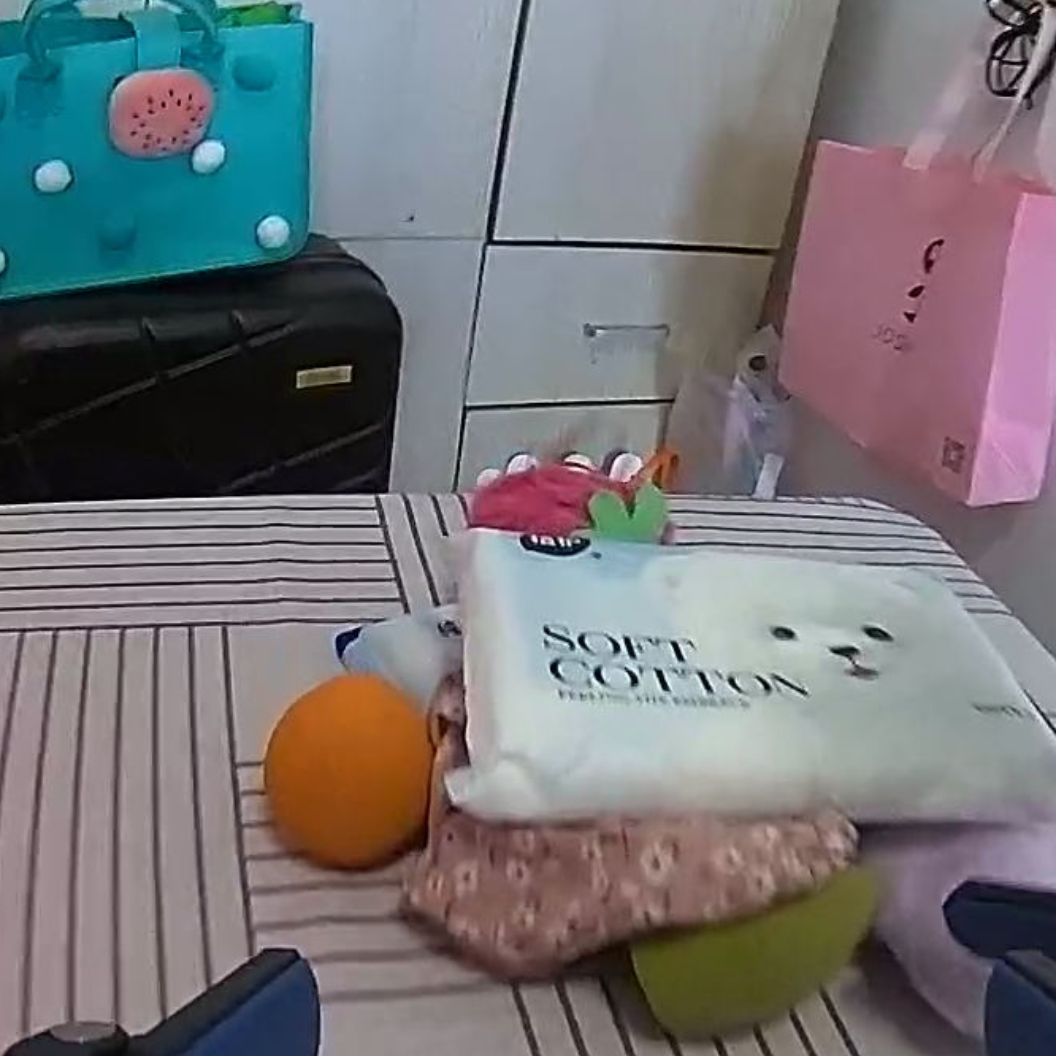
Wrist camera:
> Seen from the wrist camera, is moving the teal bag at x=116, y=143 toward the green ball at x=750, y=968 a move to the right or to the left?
right
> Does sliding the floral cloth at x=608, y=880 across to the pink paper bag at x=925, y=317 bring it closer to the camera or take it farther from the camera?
farther
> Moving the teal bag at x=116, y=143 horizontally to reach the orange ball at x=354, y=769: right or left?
right
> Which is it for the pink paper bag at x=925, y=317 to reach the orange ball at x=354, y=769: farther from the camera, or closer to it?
closer
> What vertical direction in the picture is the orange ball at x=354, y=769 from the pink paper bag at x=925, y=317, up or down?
down
